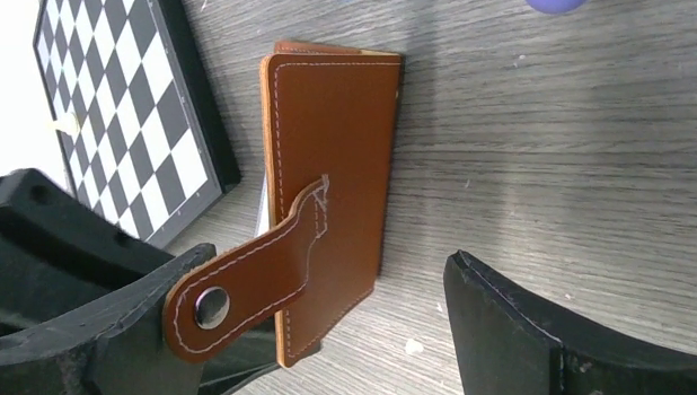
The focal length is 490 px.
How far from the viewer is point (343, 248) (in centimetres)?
19.6

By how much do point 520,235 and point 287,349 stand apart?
9.4 centimetres

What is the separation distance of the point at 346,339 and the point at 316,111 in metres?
0.141

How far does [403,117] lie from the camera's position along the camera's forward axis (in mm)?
206

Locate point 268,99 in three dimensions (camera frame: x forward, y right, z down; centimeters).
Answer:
(14.2, -2.3, -2.8)

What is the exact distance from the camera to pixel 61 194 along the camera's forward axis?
170mm

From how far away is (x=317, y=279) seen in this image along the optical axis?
0.608 feet

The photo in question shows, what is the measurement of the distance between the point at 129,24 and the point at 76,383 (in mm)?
339

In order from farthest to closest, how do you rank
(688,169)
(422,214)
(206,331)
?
(422,214) > (688,169) > (206,331)

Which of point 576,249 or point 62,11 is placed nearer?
point 576,249

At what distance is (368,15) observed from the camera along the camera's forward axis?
0.692ft

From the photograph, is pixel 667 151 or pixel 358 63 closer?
pixel 667 151

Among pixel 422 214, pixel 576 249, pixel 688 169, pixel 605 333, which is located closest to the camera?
pixel 605 333

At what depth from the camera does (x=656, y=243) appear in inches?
5.64

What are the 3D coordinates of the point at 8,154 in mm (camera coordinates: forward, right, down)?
(647, -460, -59)

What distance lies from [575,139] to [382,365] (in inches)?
5.57

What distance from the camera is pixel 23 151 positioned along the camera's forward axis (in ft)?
2.161

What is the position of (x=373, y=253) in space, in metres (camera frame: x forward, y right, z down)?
(0.219, 0.011, 0.025)

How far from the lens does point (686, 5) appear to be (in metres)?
0.130

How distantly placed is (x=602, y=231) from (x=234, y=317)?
0.115 m

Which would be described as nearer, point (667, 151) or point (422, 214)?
point (667, 151)

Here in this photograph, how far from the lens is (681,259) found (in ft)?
0.457

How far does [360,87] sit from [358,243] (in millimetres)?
65
